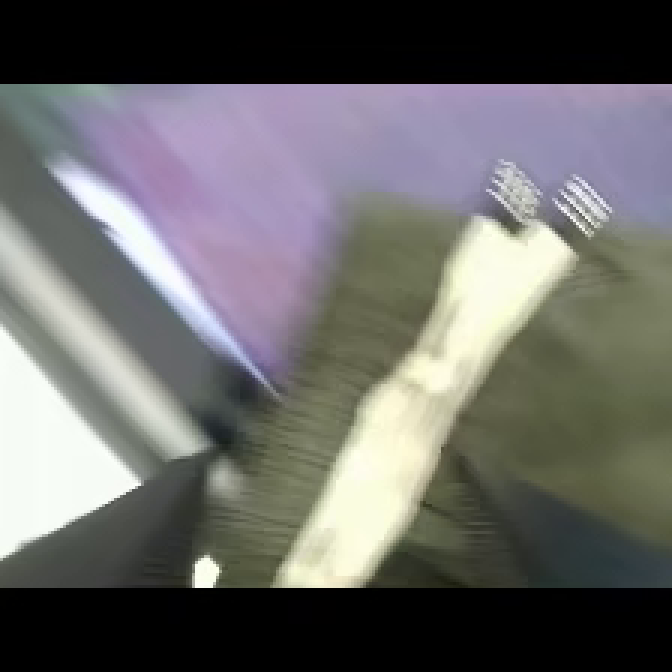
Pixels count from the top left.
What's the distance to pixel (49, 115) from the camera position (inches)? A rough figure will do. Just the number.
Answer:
12
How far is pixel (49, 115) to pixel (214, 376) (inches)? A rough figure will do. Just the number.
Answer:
5
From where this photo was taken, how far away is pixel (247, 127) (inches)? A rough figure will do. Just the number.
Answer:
12
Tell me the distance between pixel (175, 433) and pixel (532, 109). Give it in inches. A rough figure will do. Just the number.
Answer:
8
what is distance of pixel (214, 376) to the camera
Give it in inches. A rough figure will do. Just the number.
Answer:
12
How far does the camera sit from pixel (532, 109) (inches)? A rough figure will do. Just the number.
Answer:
12
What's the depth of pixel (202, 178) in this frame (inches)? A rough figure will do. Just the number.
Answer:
12
